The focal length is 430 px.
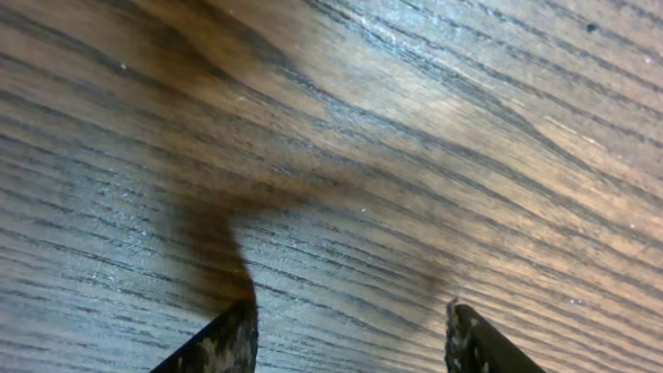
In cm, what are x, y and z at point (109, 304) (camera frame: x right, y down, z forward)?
(-4.6, 2.4, 9.2)

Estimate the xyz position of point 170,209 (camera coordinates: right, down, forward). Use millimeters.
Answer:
(-31, 4, 85)

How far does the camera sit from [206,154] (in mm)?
80

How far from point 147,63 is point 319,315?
6.5cm

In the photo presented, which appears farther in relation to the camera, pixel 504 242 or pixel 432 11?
pixel 504 242

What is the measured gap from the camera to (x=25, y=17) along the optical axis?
0.220 feet

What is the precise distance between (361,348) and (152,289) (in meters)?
0.052

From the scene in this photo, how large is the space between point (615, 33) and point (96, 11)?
94 mm

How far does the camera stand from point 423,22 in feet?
0.245

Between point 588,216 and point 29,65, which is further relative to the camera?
point 588,216

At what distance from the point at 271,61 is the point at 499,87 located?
44 millimetres

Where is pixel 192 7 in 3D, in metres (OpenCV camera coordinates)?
(-0.022, -0.029, 0.069)

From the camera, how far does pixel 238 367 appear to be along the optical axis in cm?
8.3

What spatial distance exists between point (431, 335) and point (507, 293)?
22 millimetres

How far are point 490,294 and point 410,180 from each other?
0.041 metres

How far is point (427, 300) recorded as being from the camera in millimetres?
104

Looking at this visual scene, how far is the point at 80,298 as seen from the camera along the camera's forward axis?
0.298ft

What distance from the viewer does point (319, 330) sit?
104mm

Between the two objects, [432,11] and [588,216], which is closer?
[432,11]

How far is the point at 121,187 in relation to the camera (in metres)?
0.081

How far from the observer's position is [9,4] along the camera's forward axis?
0.217 feet
